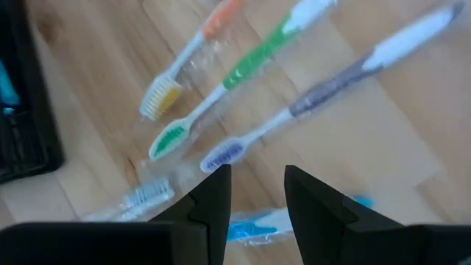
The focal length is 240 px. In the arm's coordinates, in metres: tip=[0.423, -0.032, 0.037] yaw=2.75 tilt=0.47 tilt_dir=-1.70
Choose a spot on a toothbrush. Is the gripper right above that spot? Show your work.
Toothbrush: pixel (405, 41)
Going straight down, the gripper lands at: (261, 168)
Error right in the image: about 0.087 m
Error up in the image: about 0.077 m
Image right, in the arm's axes = (cos(yaw), sin(yaw)) = (cos(2.75), sin(2.75)) = (-0.924, 0.382)
Image up, in the arm's axes = (-sin(yaw), cos(yaw)) = (-0.382, -0.924)
Move = error right * image right + error up * image up = 0.087 * (-0.924, 0.382) + 0.077 * (-0.382, -0.924) = (-0.110, -0.038) m
Target = tip + move = (0.423, -0.032) + (-0.110, -0.038) = (0.313, -0.070) m
Distance to move = sqrt((-0.110)^2 + (-0.038)^2) = 0.116 m
Lined up (within 0.02 m)? 0.116 >= 0.02, so no
